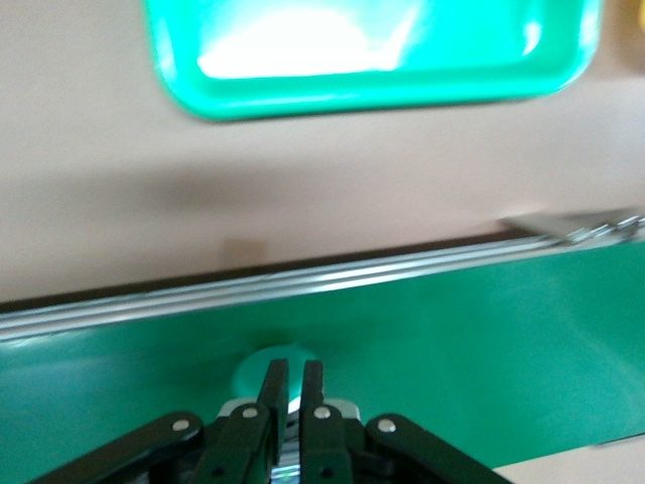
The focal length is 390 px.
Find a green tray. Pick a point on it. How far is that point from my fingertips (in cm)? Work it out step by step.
Where the fingertips would meet: at (299, 385), depth ≈ 16.4 cm
Green tray: at (234, 59), depth ≈ 22.3 cm
Ahead = object depth - fingertip depth = 22.3 - 16.4 = 5.9 cm
Right of the fingertips ≈ -4.1 cm
Down from the fingertips ≈ -16.5 cm
Straight-line distance = sqrt(ahead^2 + right^2 + down^2) = sqrt(5.9^2 + (-4.1)^2 + (-16.5)^2) = 18.0 cm
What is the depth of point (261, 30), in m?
0.22
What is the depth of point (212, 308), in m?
0.19
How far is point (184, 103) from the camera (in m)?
0.21
